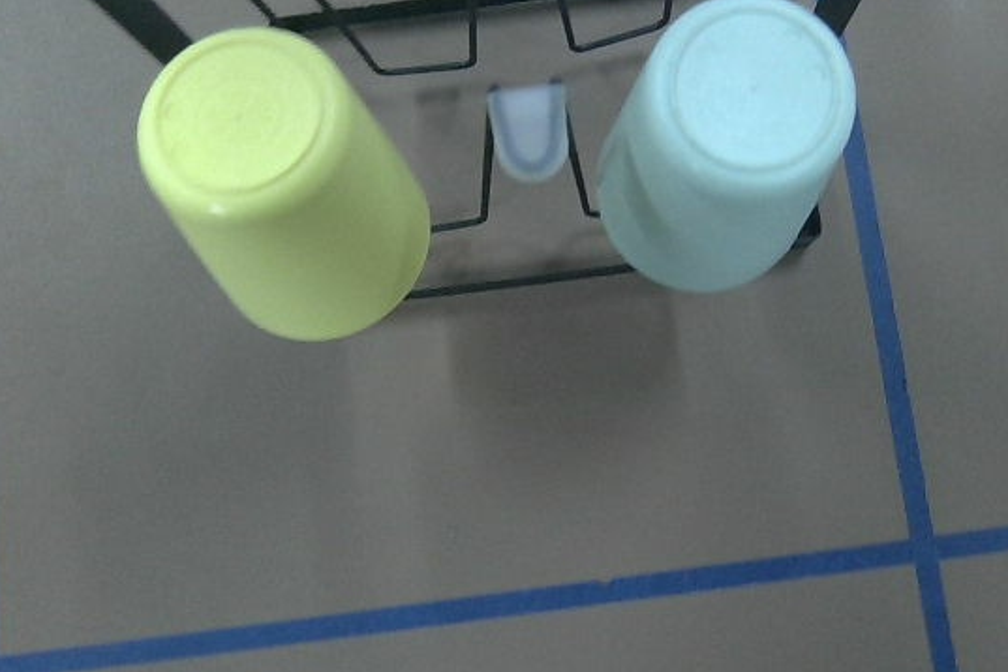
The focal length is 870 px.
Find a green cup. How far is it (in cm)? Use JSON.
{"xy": [280, 177], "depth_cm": 21.5}
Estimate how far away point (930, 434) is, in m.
0.360
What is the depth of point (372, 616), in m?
0.361
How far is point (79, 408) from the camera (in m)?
0.377
